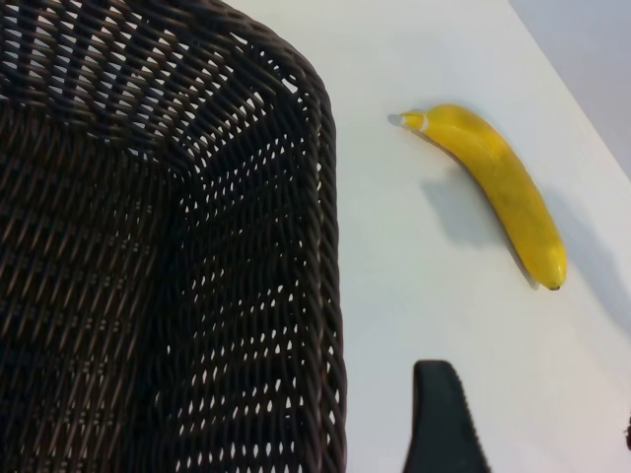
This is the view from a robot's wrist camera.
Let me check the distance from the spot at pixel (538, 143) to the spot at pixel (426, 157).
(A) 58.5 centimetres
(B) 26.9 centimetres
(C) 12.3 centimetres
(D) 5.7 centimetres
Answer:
(C) 12.3 centimetres
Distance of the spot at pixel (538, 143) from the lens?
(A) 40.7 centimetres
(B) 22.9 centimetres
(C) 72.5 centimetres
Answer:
(A) 40.7 centimetres
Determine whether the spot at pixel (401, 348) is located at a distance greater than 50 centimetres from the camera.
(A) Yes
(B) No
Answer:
(B) No
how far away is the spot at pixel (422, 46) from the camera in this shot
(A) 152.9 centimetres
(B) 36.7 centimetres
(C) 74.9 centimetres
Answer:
(B) 36.7 centimetres
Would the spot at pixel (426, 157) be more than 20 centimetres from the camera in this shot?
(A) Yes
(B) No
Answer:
(A) Yes
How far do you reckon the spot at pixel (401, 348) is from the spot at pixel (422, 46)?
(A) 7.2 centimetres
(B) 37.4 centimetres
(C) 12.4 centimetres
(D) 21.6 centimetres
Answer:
(D) 21.6 centimetres
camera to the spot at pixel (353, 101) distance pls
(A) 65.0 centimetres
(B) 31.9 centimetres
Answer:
(B) 31.9 centimetres
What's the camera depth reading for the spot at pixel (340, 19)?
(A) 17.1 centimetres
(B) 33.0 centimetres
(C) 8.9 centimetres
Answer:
(B) 33.0 centimetres
